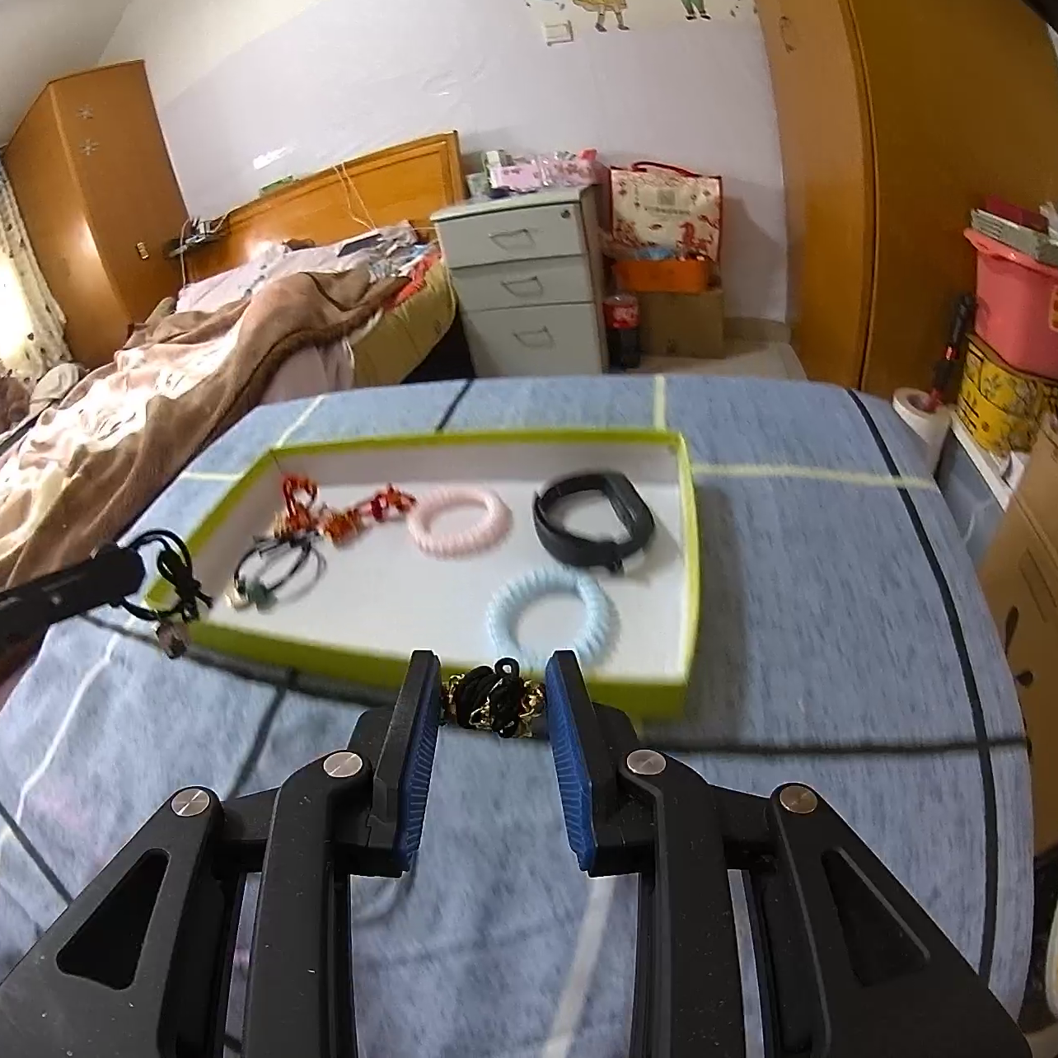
In the camera view, which way is the tray near (379,602) from the black wristband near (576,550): left or right?
Answer:
left
I need to know whether the black wristband is too wide for fingers that open to 70 millimetres. Is it? (yes/no)
Answer:
no
